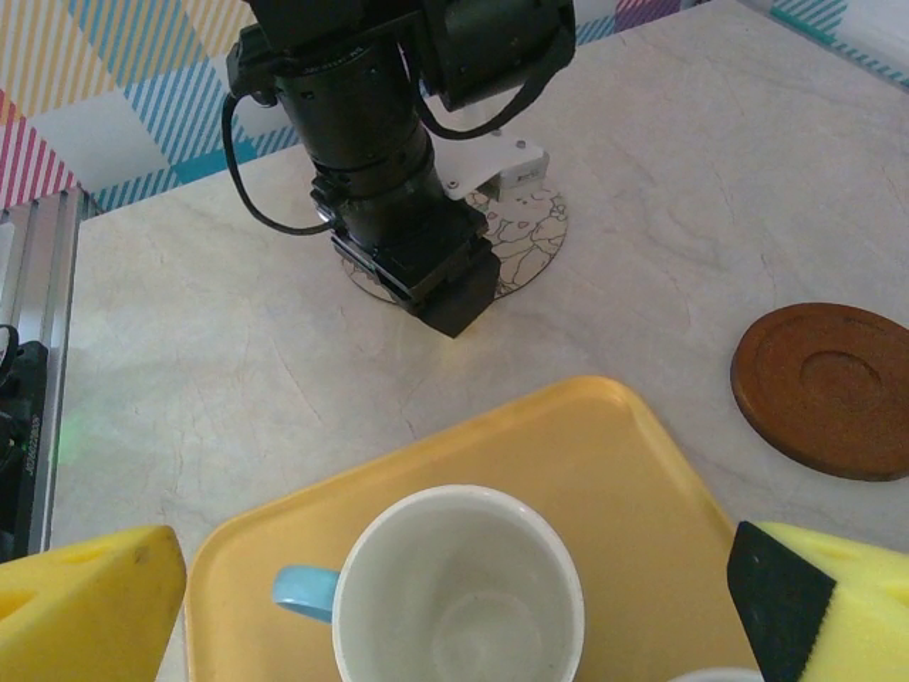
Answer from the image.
Question: Judging by the image, which way, down or up, should the white cup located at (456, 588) go to reach the round brown coaster located at (818, 368)?
Answer: up

Question: Which way does the round brown coaster located at (818, 368) need to move, left or right, to be horizontally centred in the photo?
Answer: left

Question: Looking at the image, is the yellow tray located at (578, 448) to the left or to the right of the gripper's fingertips?
Answer: right

Question: The round brown coaster located at (818, 368) stays where it is. Does the white cup need to be moved left or right to reach it?
Answer: right

Question: With a forward move of 0.1 m, do the fingertips end up short of where they'd be level with the yellow tray located at (578, 448)? Return a boolean.
Answer: true

Question: in the photo, does the white cup have to go down or up to get to the yellow tray located at (578, 448)?
Answer: up

